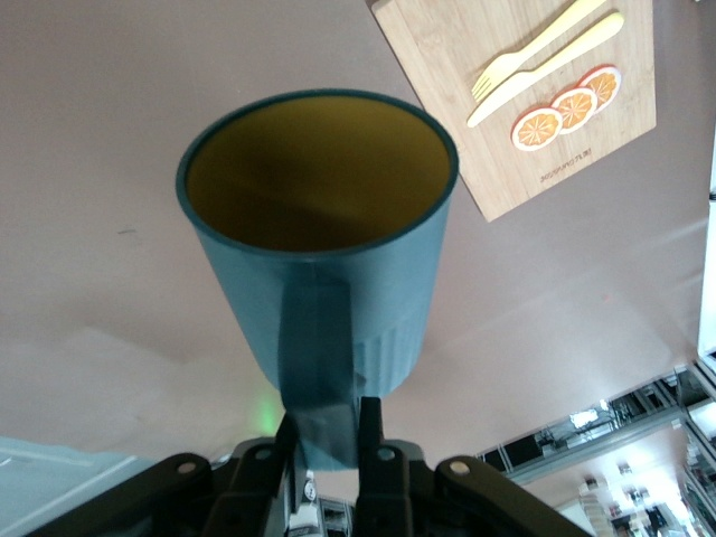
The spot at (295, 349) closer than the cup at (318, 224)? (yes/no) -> yes
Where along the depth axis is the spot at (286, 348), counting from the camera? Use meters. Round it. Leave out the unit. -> 0.10
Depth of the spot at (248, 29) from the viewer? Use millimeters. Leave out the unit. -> 379
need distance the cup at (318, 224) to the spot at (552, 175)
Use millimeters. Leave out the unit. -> 489
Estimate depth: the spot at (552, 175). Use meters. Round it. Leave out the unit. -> 0.57
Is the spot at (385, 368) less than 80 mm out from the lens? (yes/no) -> no
